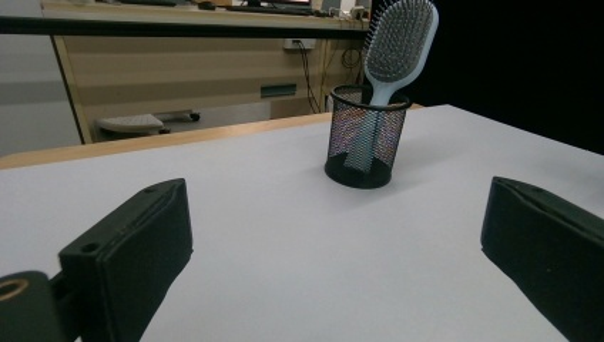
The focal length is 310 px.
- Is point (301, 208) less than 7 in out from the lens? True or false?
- False
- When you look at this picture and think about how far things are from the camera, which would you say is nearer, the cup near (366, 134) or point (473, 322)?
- Point (473, 322)
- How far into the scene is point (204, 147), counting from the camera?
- Around 417 mm
